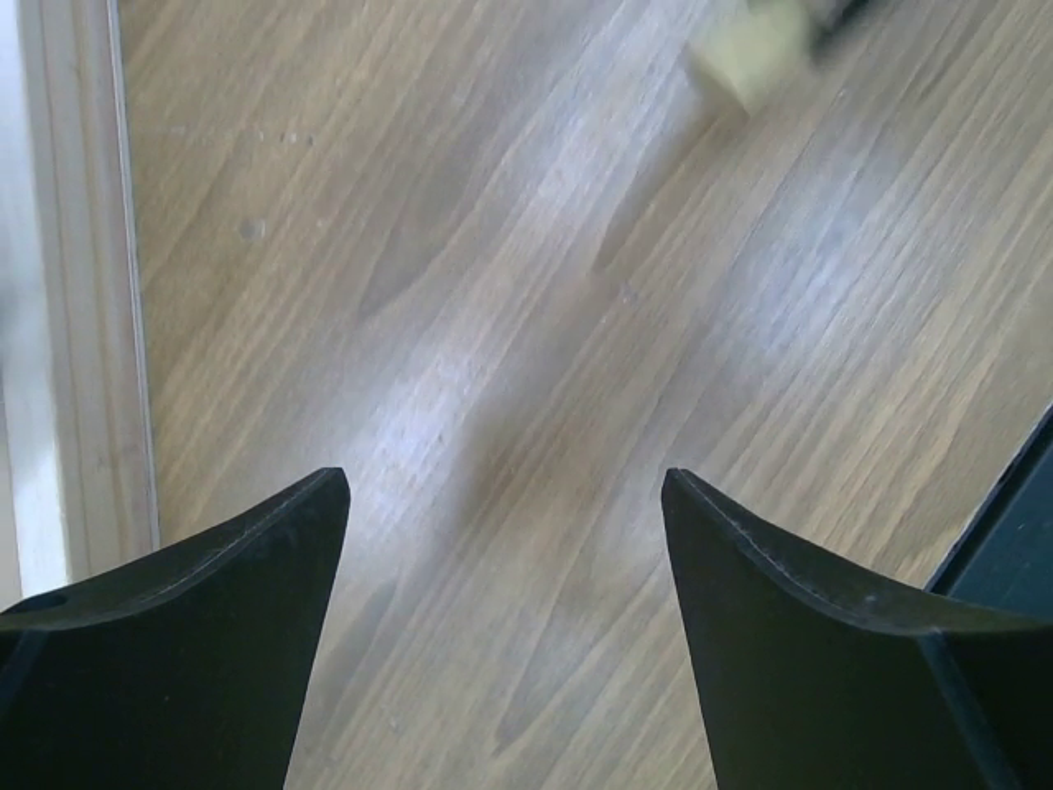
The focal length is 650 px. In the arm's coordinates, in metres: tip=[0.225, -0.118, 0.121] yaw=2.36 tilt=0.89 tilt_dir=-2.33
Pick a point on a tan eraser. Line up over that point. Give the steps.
Tan eraser: pixel (741, 61)
Going straight down, the gripper lands at: (524, 455)
Offset right in the picture ≈ 0.065 m
Offset up in the picture ≈ 0.114 m
Picture right, in the arm's axes = (cos(yaw), sin(yaw)) = (cos(2.36), sin(2.36)) = (-0.710, 0.704)
Picture up, in the arm's axes = (-sin(yaw), cos(yaw)) = (-0.704, -0.710)
Move = offset right · picture right + offset up · picture up = 0.065 · (-0.710, 0.704) + 0.114 · (-0.704, -0.710) = (-0.126, -0.035) m
New position = tip + move = (0.225, -0.118) + (-0.126, -0.035) = (0.099, -0.153) m
Length of the move = √((-0.126)² + (-0.035)²) = 0.131 m
Lined up before moving (within 0.02 m)? 0.131 ≥ 0.02, so no
